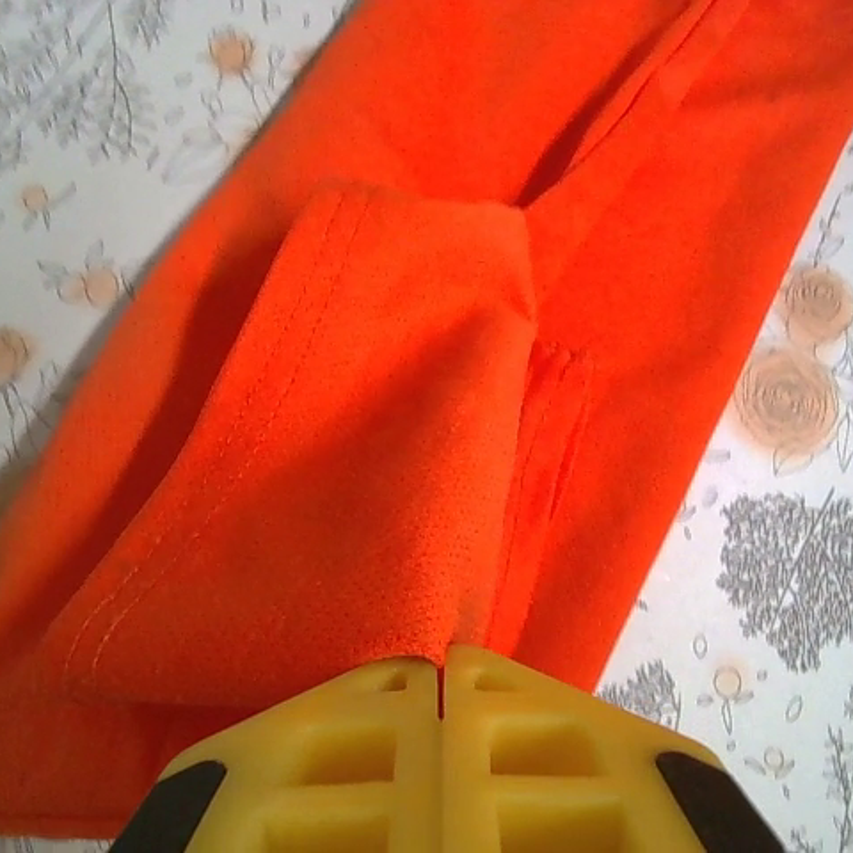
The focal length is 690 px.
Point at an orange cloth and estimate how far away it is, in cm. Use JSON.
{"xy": [510, 306], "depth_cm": 16.6}
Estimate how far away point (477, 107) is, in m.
0.250
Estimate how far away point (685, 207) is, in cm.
24.7
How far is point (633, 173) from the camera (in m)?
0.248
